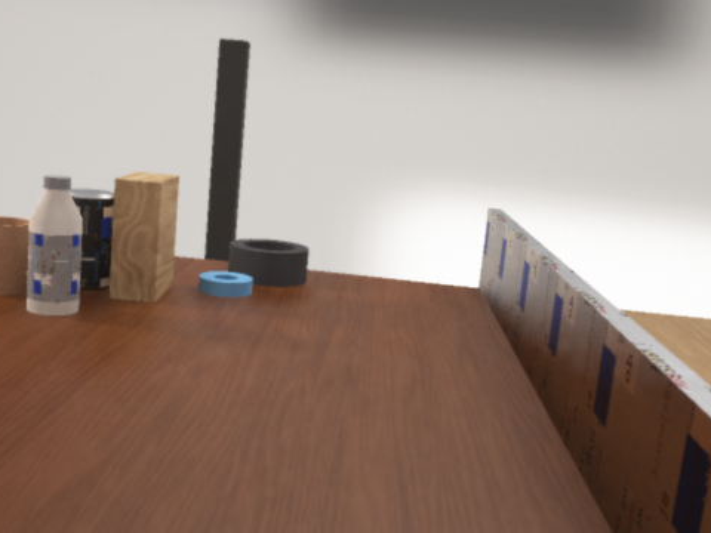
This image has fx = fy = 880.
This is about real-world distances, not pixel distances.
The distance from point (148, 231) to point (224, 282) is 133 mm.
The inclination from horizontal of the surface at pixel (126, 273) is 90°.
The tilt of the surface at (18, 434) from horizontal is 0°.
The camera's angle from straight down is 80°.
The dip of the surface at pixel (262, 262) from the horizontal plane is 90°.
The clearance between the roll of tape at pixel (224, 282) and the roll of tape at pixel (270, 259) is 28 mm.
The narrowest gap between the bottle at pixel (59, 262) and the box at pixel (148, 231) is 58 mm.
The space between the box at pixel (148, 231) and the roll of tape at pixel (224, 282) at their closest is 36 mm.
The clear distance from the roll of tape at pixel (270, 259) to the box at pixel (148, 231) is 103 mm.
